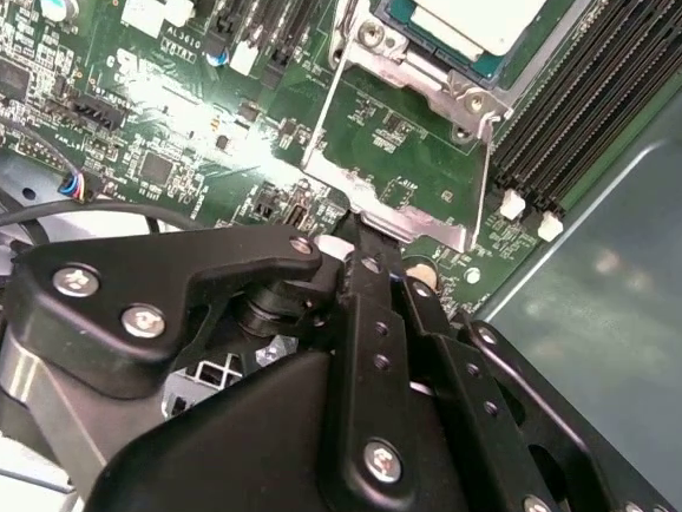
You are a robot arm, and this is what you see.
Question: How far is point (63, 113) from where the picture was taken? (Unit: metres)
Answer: About 0.177 m.

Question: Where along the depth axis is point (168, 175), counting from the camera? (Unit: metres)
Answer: I'd say 0.192 m.

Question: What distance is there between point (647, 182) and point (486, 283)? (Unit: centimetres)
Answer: Around 7.8 cm, point to point.

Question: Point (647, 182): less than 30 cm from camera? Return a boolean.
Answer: true

